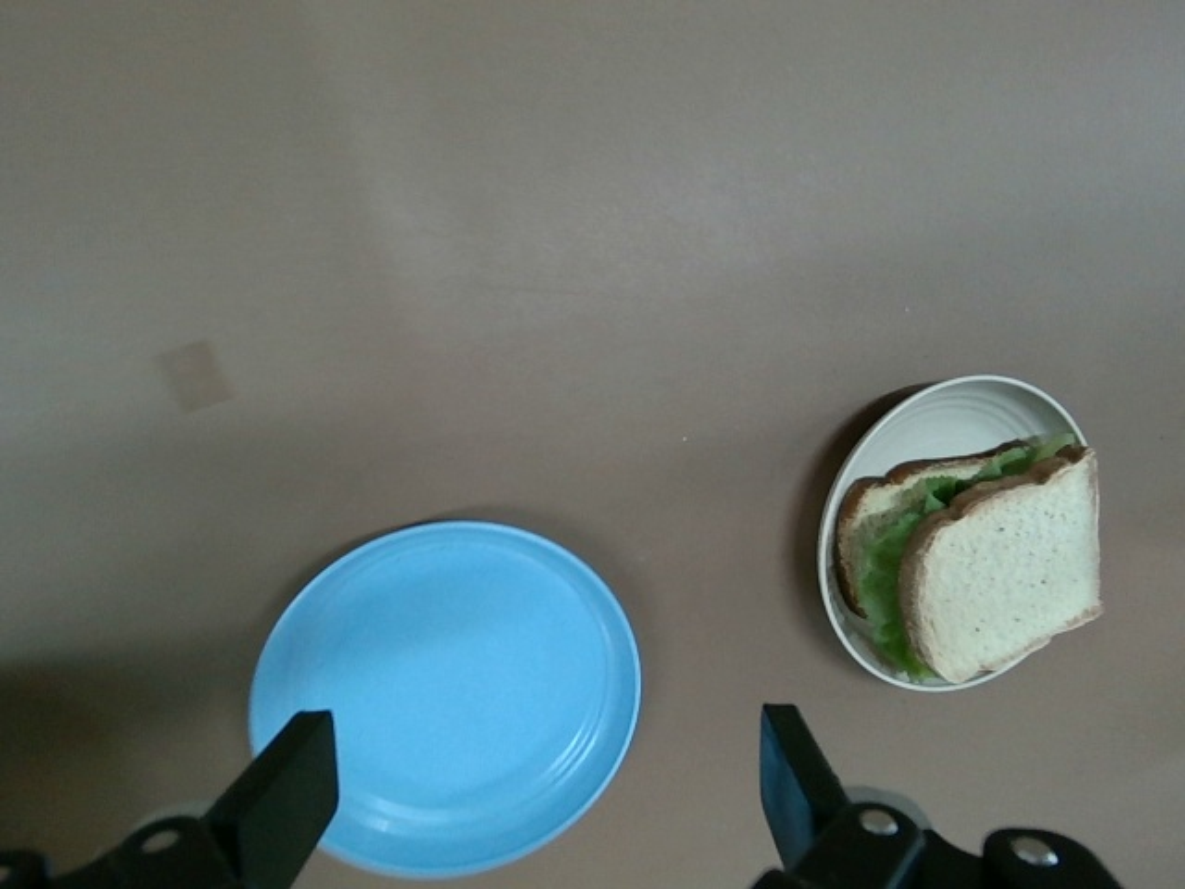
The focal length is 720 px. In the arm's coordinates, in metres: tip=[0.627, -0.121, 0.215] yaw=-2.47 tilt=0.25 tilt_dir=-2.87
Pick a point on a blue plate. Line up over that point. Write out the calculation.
Blue plate: at (467, 652)
Spot straight below the gripper: (480, 496)
Gap right in the image ≈ -0.012 m
Gap up in the image ≈ -0.084 m
Image right, in the arm's axes = (cos(yaw), sin(yaw)) = (cos(-2.47), sin(-2.47)) = (-0.783, -0.622)
Image up, in the arm's axes = (-sin(yaw), cos(yaw)) = (0.622, -0.783)
Move = gap right * image right + gap up * image up = -0.012 * (-0.783, -0.622) + (-0.084) * (0.622, -0.783) = (-0.043, 0.073) m
Goal = tip + move = (0.627, -0.121) + (-0.043, 0.073) = (0.584, -0.048) m
Distance to move = sqrt((-0.043)^2 + 0.073^2) = 0.085 m
Lined up before moving (within 0.02 m)? 0.085 >= 0.02, so no
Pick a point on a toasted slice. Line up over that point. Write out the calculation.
Toasted slice: at (1002, 565)
Spot straight below the gripper: (480, 496)
Gap right in the image ≈ 0.286 m
Gap up in the image ≈ -0.052 m
Image right, in the arm's axes = (cos(yaw), sin(yaw)) = (cos(-2.47), sin(-2.47)) = (-0.783, -0.622)
Image up, in the arm's axes = (-sin(yaw), cos(yaw)) = (0.622, -0.783)
Move = gap right * image right + gap up * image up = 0.286 * (-0.783, -0.622) + (-0.052) * (0.622, -0.783) = (-0.256, -0.137) m
Goal = tip + move = (0.627, -0.121) + (-0.256, -0.137) = (0.371, -0.258) m
Distance to move = sqrt((-0.256)^2 + (-0.137)^2) = 0.290 m
Lined up before moving (within 0.02 m)? 0.290 >= 0.02, so no
